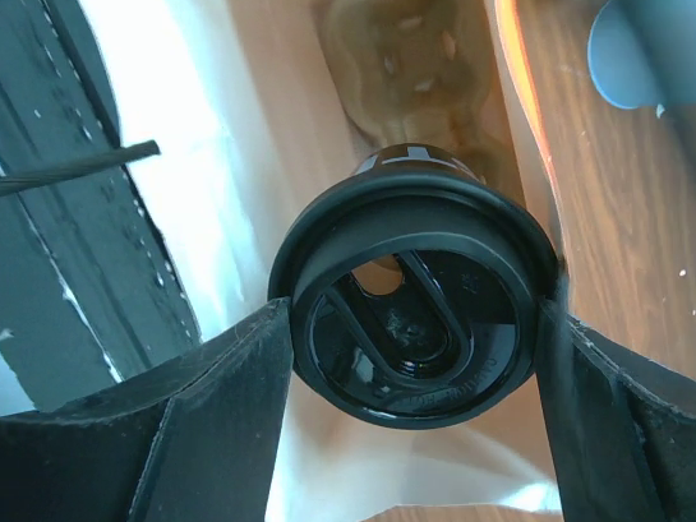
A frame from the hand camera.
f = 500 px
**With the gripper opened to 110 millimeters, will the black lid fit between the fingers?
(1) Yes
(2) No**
(1)

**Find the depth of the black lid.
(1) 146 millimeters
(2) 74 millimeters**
(1)

